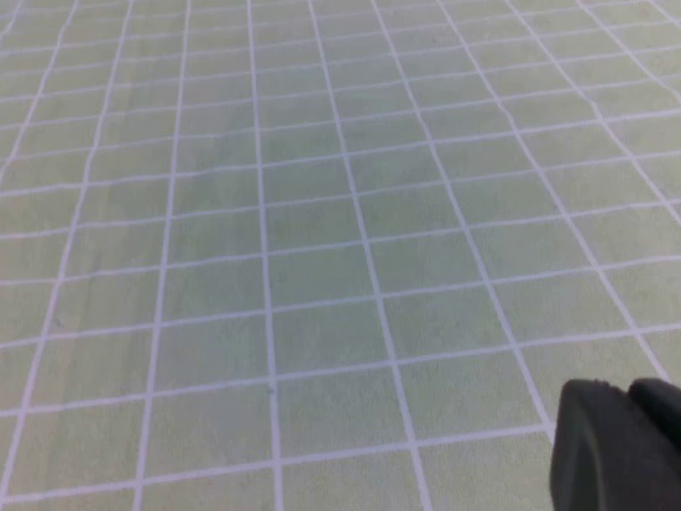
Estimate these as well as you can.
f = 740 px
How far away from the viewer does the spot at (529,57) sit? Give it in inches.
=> 20.4 inches
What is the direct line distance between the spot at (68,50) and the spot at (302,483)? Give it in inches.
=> 17.8 inches
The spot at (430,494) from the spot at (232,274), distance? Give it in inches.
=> 5.9 inches
